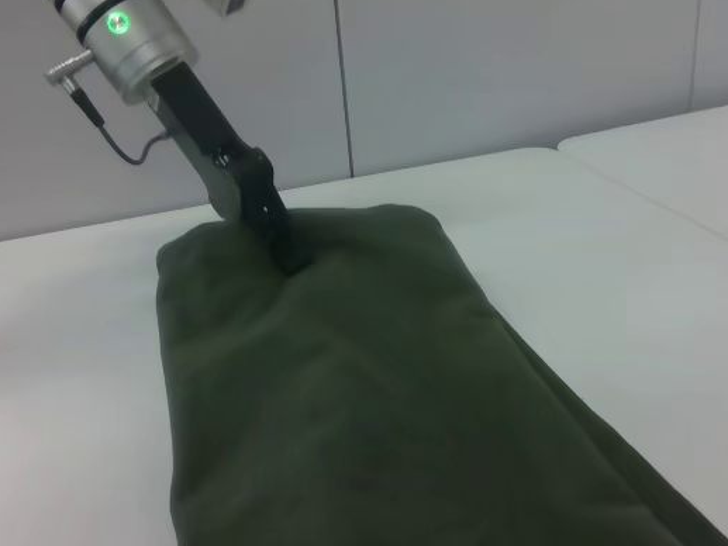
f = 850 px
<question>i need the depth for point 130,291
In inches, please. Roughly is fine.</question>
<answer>26 inches</answer>
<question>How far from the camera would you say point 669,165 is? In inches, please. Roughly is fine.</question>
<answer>31 inches</answer>
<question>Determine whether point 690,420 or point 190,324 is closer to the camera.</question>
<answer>point 690,420</answer>
